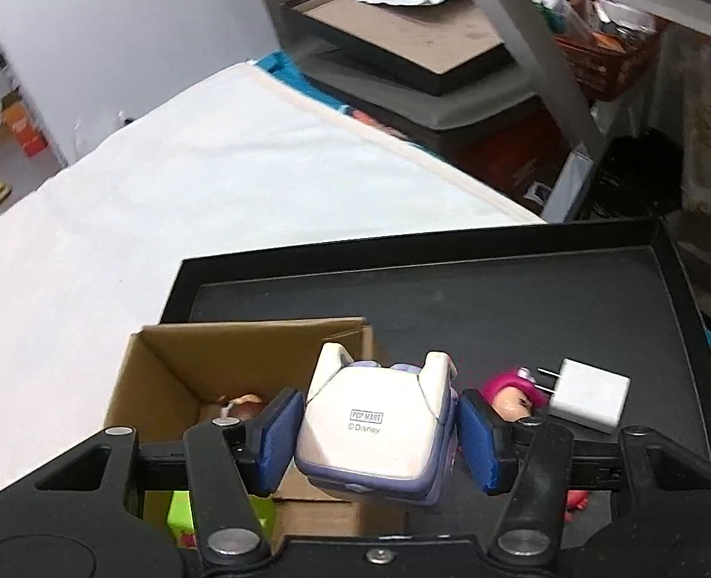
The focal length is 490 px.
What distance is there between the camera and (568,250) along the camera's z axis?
0.355 metres

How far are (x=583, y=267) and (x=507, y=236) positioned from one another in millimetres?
65

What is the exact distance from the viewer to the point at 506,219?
1.283 feet

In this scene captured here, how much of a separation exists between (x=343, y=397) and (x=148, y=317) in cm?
34.2

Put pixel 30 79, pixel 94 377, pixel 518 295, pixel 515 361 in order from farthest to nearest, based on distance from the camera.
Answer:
pixel 30 79
pixel 94 377
pixel 518 295
pixel 515 361

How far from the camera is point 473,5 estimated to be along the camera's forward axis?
70.8 centimetres

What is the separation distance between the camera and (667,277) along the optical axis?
31.7cm

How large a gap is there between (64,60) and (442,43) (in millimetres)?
1222

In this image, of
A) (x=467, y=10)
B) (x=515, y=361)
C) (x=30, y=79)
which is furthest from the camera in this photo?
(x=30, y=79)

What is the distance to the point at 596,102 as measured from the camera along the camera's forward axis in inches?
23.55

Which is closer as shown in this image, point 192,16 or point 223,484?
point 223,484

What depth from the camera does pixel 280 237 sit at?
1.449 feet

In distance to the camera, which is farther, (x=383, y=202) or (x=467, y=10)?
(x=467, y=10)

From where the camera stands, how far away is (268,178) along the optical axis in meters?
0.503

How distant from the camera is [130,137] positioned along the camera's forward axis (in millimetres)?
651

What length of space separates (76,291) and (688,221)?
3.080 feet

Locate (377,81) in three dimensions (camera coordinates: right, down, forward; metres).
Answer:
(0.028, -0.284, 0.639)

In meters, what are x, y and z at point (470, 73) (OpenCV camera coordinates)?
(0.144, -0.273, 0.575)

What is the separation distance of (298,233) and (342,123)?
0.168 meters

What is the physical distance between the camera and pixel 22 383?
397mm

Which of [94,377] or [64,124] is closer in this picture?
[94,377]

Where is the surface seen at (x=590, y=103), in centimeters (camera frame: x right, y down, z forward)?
(32.7, -25.9, 60.2)
